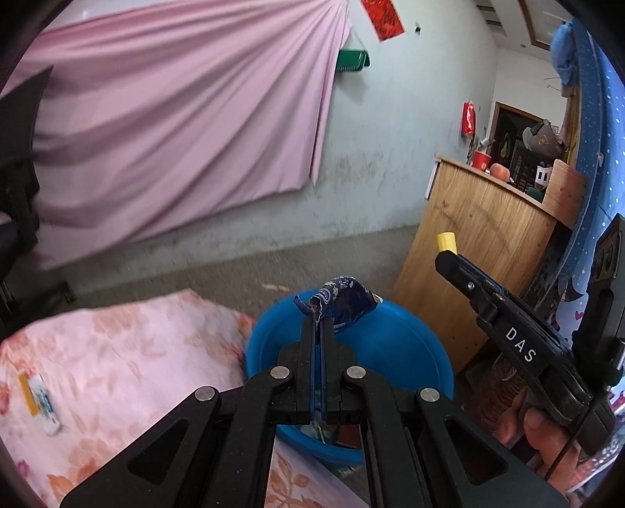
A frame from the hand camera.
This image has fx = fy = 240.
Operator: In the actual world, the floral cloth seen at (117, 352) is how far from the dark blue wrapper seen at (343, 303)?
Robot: Approximately 0.226 m
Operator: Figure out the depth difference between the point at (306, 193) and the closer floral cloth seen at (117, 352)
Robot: Approximately 1.090 m
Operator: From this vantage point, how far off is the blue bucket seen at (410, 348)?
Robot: Approximately 0.336 m
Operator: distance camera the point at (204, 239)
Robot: Approximately 1.034 m
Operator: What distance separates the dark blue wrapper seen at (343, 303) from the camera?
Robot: Approximately 0.140 m
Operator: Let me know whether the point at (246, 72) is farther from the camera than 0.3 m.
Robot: Yes
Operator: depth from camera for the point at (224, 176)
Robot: Approximately 0.867 m
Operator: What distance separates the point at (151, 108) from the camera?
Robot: Approximately 0.550 m
